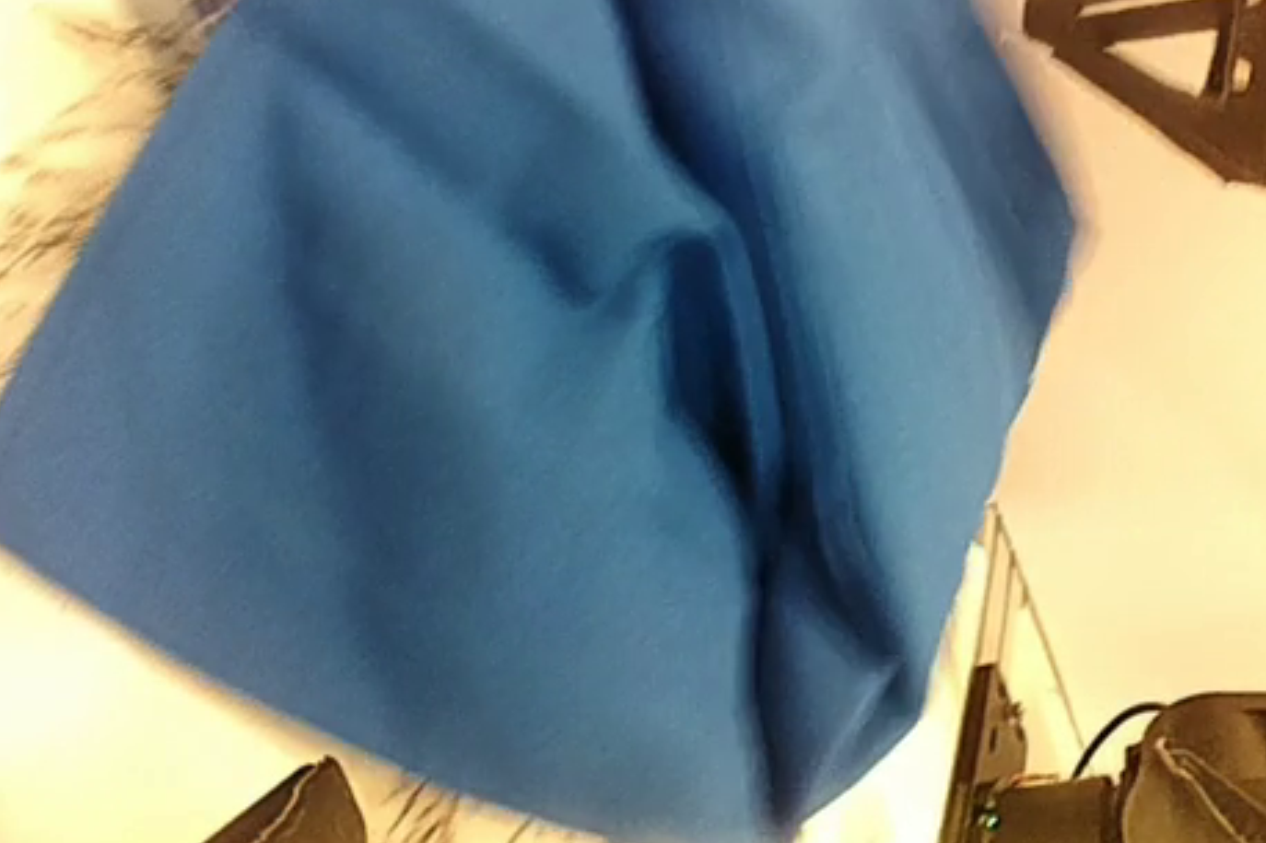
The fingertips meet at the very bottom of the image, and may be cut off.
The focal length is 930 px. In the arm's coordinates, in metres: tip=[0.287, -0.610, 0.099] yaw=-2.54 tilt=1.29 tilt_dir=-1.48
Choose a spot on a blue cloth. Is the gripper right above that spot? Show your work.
Blue cloth: at (518, 385)
Going straight down, the gripper lands at: (310, 810)
Offset right in the image ≈ -0.012 m, ignoring height (the point only appears right of the landing spot because of the viewpoint)
Offset up in the image ≈ 0.059 m
Image right, in the arm's axes = (cos(yaw), sin(yaw)) = (cos(-2.54), sin(-2.54)) = (-0.824, -0.566)
Image up, in the arm's axes = (-sin(yaw), cos(yaw)) = (0.566, -0.824)
Move = offset right × image right + offset up × image up = -0.012 × (-0.824, -0.566) + 0.059 × (0.566, -0.824) = (0.043, -0.042) m
Goal = tip + move = (0.287, -0.610) + (0.043, -0.042) = (0.330, -0.652) m
Length of the move = √(0.043² + (-0.042)²) = 0.060 m
Lined up (within 0.02 m)? 0.060 ≥ 0.02, so no
